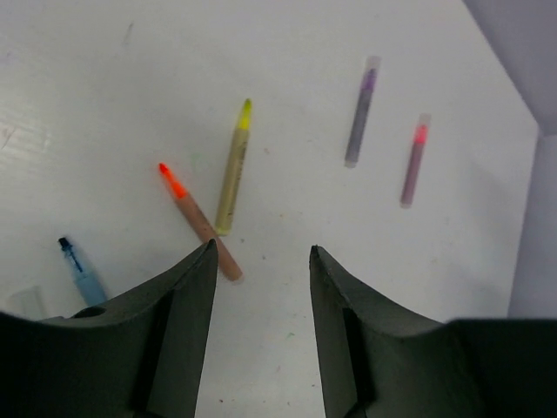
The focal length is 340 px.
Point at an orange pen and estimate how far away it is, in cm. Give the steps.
Position in the image: (186, 204)
Edges: (159, 163), (237, 279)
Size in pixels = √((237 - 159)² + (279 - 163)²) = 140 px
Physical size ≈ 10.5 cm
Distance from the camera = focal length × physical size / size in pixels = 340 × 10.5 / 140 = 25.5 cm
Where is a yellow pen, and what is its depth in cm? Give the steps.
Position in the image: (232, 174)
Edges: (221, 235), (247, 99)
Size in pixels = √((247 - 221)² + (235 - 99)²) = 138 px
Physical size ≈ 10.8 cm
Distance from the camera = focal length × physical size / size in pixels = 340 × 10.8 / 138 = 26.6 cm
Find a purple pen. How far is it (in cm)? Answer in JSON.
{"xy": [364, 100], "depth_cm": 35.2}
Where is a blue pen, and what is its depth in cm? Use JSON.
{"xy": [91, 291], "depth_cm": 20.3}
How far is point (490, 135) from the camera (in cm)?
54.9
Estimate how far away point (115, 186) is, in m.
0.212
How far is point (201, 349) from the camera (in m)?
0.119
